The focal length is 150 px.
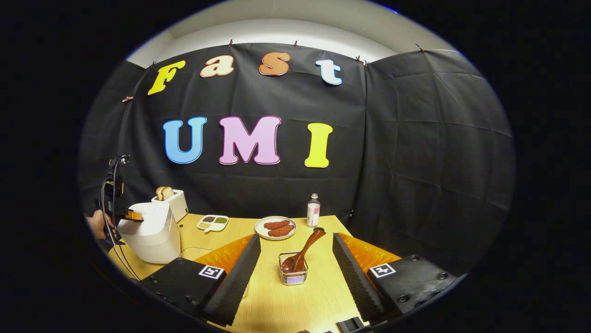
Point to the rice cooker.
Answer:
[149,231]

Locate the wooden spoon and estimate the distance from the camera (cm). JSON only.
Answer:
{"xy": [304, 252], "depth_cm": 35.9}

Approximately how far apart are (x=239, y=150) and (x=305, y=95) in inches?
22.00

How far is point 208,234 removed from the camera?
544 mm

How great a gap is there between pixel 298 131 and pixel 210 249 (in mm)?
832

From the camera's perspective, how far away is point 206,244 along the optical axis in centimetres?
46.8

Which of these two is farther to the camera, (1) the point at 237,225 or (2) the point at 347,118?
(2) the point at 347,118

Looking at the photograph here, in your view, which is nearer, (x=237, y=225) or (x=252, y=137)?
(x=237, y=225)

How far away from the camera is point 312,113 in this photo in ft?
2.82

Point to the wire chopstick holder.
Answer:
(292, 275)

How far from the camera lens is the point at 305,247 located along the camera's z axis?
0.36 meters

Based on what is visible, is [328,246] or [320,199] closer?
[328,246]

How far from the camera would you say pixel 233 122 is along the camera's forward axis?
0.74m

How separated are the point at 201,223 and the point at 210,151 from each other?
45.4 centimetres

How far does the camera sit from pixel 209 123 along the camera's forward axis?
70.3 centimetres

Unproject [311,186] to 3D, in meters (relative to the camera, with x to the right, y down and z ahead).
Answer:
(0.093, 0.118, 0.930)

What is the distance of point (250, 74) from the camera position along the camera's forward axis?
0.70m

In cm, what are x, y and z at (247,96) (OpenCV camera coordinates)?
(-28.6, -48.1, 73.2)

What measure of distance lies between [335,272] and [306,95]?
1.03 meters

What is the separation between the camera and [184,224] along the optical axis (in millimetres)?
575
